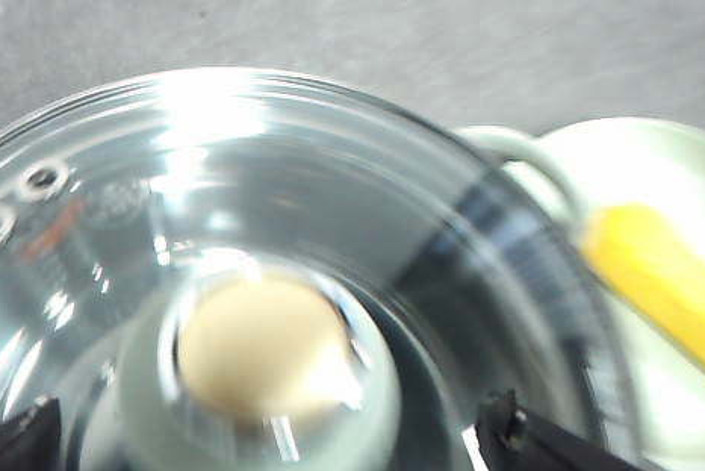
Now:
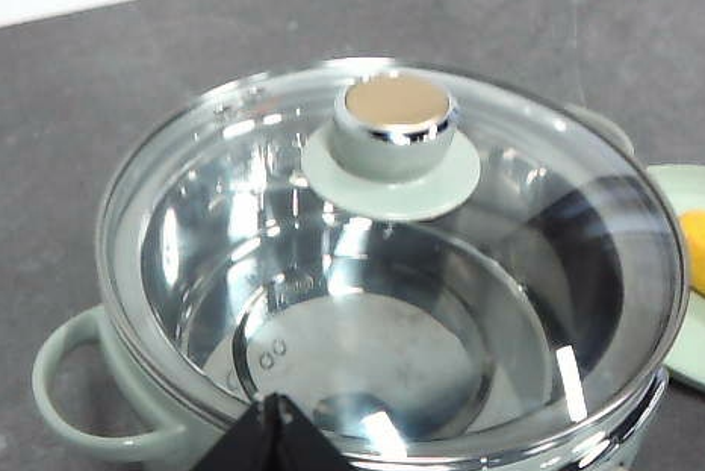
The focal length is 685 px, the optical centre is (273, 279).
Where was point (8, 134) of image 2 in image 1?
out of view
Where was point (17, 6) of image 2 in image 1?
out of view
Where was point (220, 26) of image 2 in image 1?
out of view
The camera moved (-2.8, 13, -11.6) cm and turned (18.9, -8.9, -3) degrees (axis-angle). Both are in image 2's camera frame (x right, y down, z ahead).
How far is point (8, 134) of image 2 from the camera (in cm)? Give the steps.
Same point in image 1: out of view, so can't triangulate
Estimated depth ≈ 58.0 cm
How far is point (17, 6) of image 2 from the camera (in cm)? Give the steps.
Same point in image 1: out of view, so can't triangulate
Estimated depth ≈ 70.3 cm
